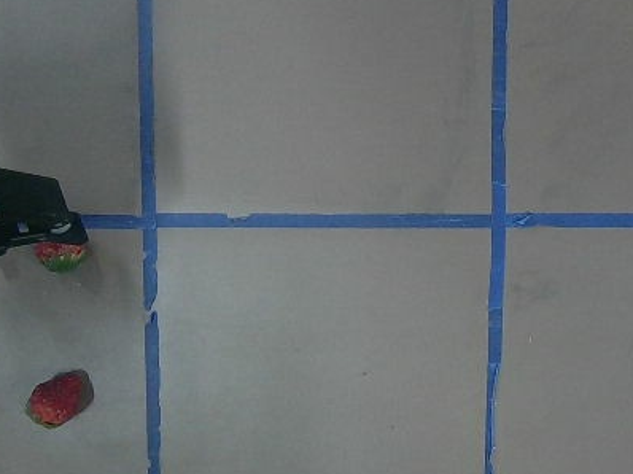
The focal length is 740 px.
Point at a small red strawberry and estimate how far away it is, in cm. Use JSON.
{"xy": [62, 396], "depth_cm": 50.6}
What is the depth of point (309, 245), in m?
0.518
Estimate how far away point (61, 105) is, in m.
0.508
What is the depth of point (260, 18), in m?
0.502
